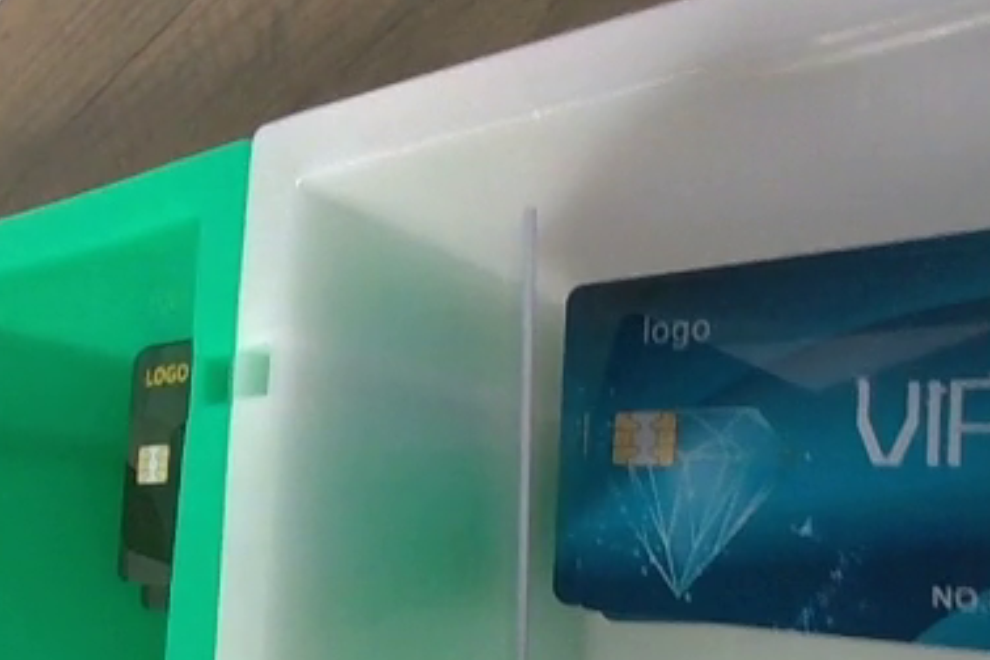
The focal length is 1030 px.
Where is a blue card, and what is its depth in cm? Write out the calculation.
Location: (944, 438)
Endpoints: (889, 244), (889, 637)
Size in the image = 637 - 244 = 393 px
True size: about 5.5 cm
Distance = focal length * true size / size in the image = 1030 * 5.5 / 393 = 14.4 cm
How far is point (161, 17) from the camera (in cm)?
30.2
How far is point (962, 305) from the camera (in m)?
0.137
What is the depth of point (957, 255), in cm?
13.9
